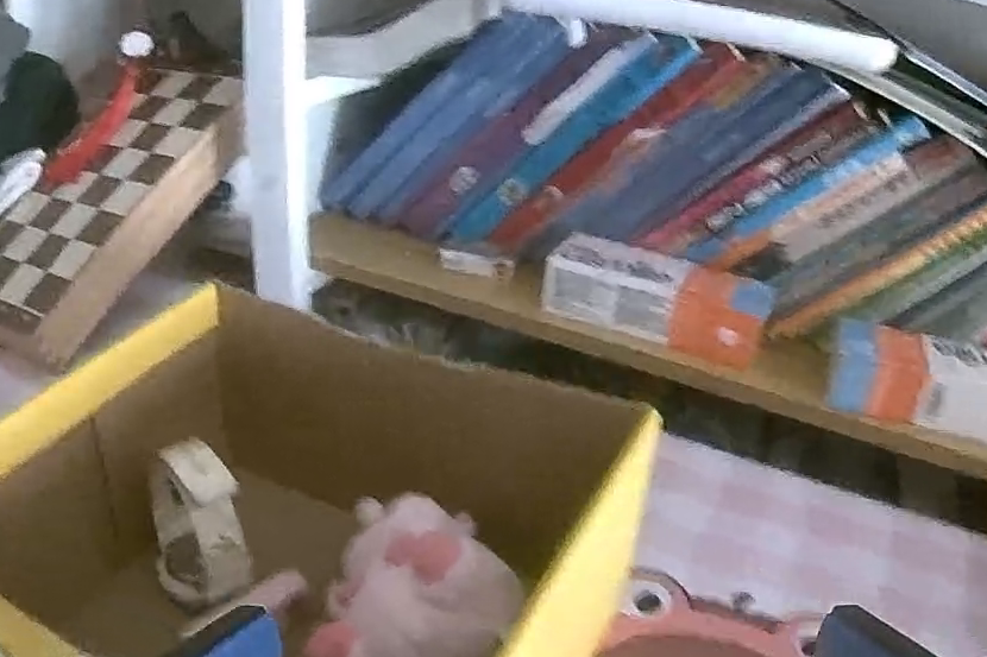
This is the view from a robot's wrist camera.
How much is the distance from the beige strap at (206, 566) to the pink plush toy at (425, 602)? No need to be exact. About 11 centimeters
What's the span of the box at (655, 297) along its longest direction? No need to be exact. About 15 centimeters
At what distance from the camera does the pink plush toy appear? No need to be exact. About 33 centimeters
Quick one: depth of the box at (655, 297)? No need to be exact. About 56 centimeters
